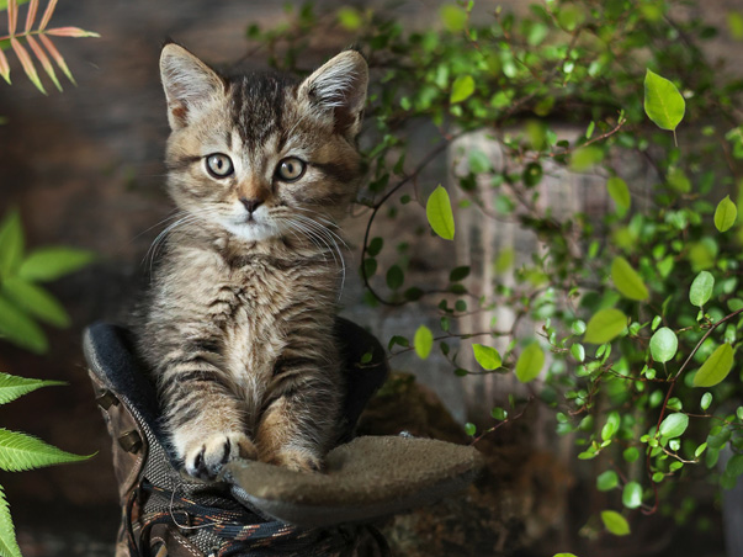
1. I need to know: is point 488,52 nearer the camera than point 449,152 is?
yes
2. Please tell me whether the tabby kitten or point 482,249 is farther from the camera.
point 482,249
3. What's the depth of point 211,134 in this frame (m)? No need to be exact. Digits only.
0.60
4. Judging from the image, how far is point 449,152 from the tabby kitten at 253,260 (m)? No need to be exact. Digits only.
0.20
5. Measure how far point 488,52 and point 482,249 are from each other. Measure in m. No need to be exact. Digits only.
0.12
